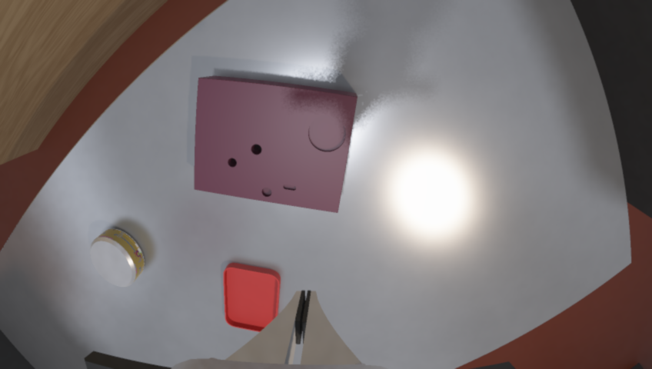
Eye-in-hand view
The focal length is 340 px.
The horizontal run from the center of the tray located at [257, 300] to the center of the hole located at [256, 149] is 22.7 cm.
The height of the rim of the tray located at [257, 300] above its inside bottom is 1.0 cm.
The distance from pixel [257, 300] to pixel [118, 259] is 20.7 cm.
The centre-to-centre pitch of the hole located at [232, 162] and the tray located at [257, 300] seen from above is 21.0 cm.
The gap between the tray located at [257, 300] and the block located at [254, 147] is 11.6 cm.
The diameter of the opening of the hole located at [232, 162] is 1.0 cm.
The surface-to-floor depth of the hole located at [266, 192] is 0.6 cm.
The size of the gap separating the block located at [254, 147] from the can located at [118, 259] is 16.4 cm.
